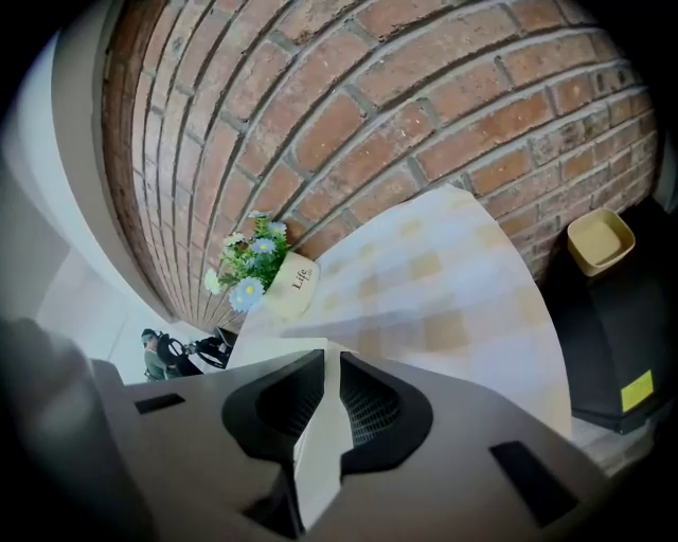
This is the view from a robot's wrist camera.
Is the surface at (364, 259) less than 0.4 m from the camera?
yes
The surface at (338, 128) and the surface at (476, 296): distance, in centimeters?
23 cm
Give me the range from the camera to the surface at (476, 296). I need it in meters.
0.10 m
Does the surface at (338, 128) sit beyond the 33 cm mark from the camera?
no
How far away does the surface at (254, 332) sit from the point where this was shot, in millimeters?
455 mm
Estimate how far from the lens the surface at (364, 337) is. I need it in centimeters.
17 cm
